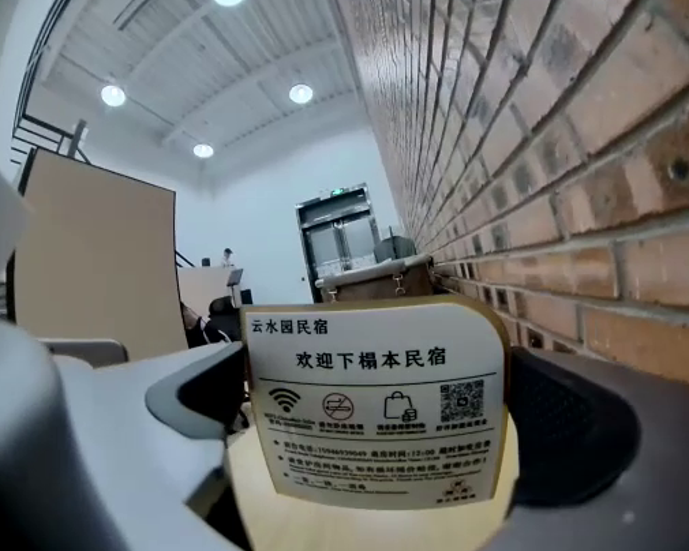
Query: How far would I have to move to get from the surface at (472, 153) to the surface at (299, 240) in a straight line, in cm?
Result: approx. 511.4 centimetres
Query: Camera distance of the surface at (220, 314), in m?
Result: approx. 2.049 metres
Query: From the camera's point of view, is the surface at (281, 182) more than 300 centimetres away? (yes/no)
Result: yes
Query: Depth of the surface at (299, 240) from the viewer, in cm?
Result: approx. 516.6 centimetres
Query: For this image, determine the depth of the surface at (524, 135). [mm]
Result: approx. 145 millimetres
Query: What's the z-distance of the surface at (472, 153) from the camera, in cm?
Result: approx. 28.5 centimetres
